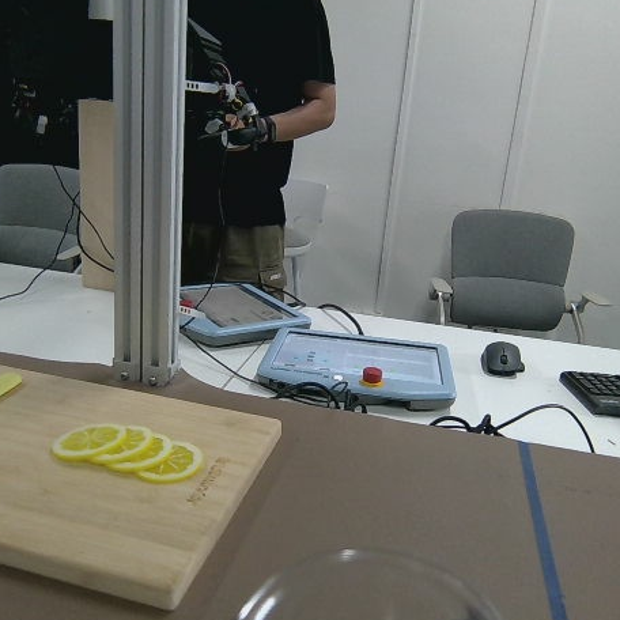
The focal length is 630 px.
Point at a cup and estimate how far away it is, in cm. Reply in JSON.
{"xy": [341, 593], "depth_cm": 41.3}
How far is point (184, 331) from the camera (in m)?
1.110
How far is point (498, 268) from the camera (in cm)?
230.2
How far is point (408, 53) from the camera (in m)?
2.312
